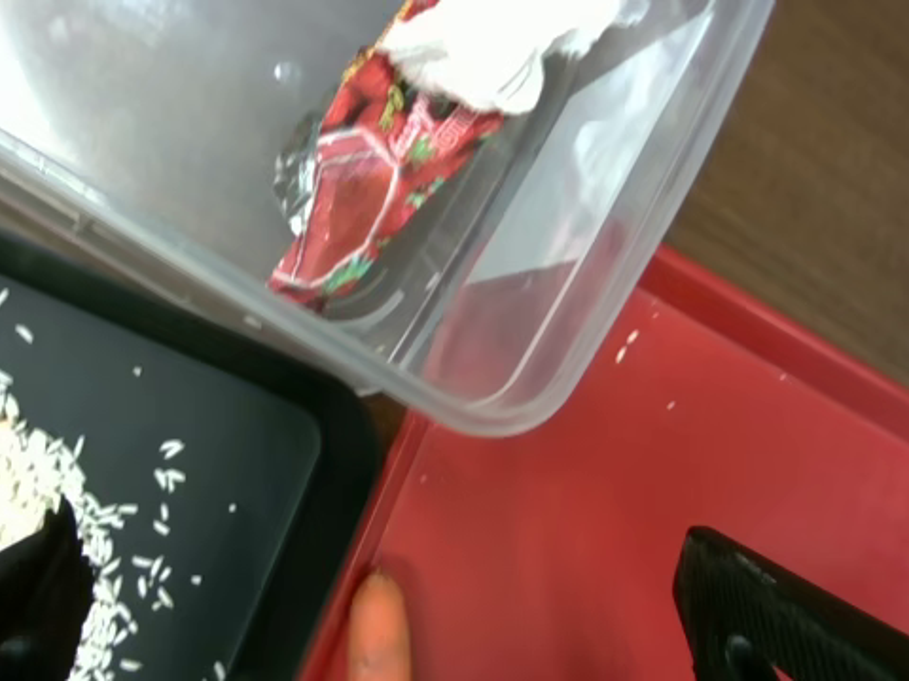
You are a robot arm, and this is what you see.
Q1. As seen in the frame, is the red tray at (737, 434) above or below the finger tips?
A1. above

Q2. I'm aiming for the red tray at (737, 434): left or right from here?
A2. right

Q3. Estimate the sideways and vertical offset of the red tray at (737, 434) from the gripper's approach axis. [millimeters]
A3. 152 millimeters to the right, 77 millimeters down

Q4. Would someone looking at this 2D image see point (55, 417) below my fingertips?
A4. no

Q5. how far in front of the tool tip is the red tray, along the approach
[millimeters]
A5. 146 millimeters

